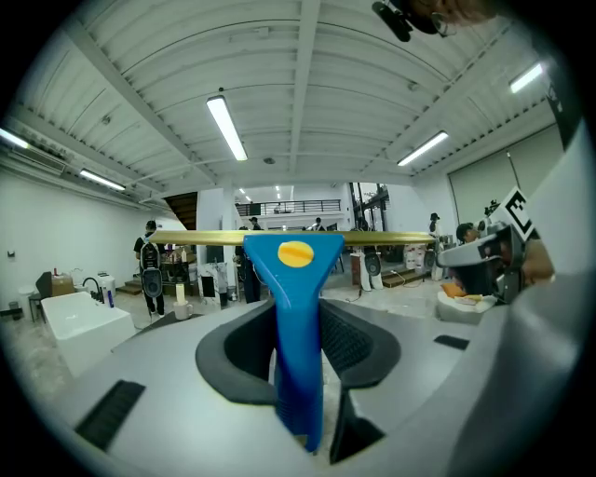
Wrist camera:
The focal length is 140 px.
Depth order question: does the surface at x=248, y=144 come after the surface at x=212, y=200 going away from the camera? No
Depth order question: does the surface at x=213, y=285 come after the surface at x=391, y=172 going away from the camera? No
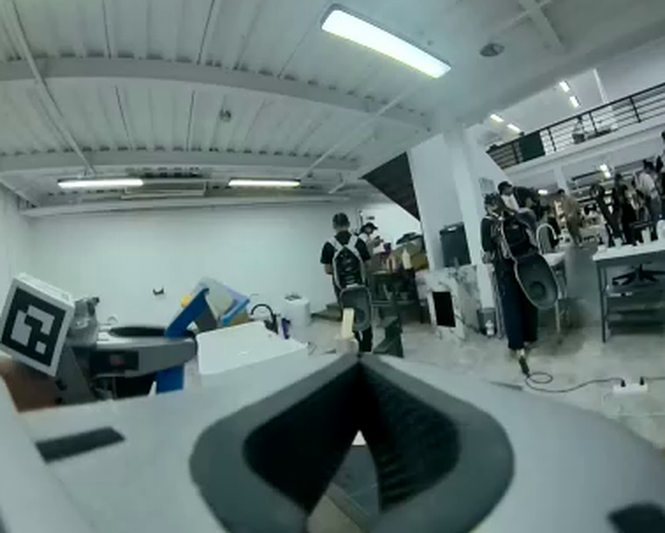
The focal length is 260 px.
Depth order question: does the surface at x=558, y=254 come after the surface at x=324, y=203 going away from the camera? No
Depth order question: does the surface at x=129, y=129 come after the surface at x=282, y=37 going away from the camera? Yes
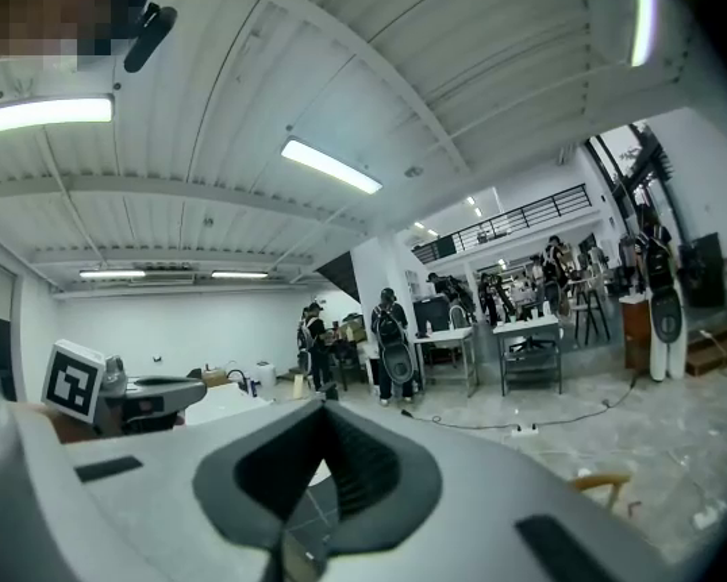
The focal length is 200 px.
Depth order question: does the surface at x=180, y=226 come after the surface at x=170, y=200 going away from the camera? Yes
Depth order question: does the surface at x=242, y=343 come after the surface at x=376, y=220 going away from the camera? Yes
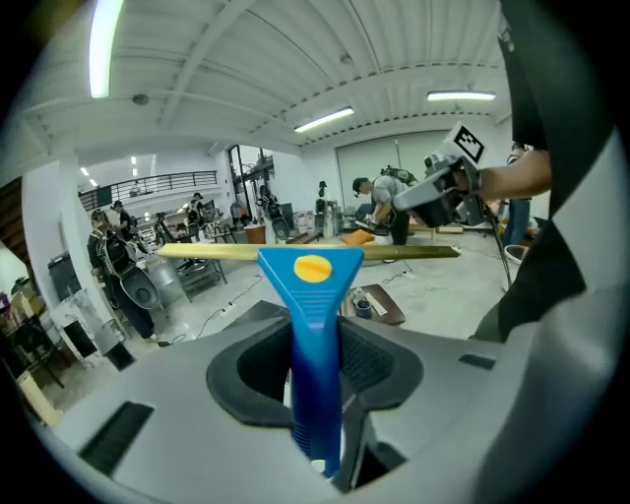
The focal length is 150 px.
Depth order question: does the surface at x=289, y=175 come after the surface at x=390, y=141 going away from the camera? Yes
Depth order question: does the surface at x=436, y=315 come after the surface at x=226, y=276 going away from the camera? No
